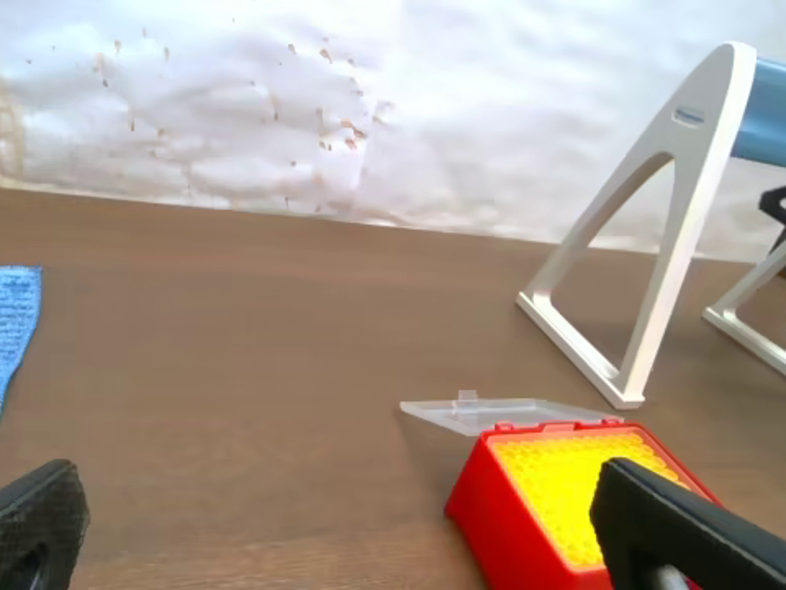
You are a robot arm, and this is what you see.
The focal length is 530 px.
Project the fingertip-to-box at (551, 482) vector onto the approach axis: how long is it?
about 13.8cm
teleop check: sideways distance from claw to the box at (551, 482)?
10.7cm to the right
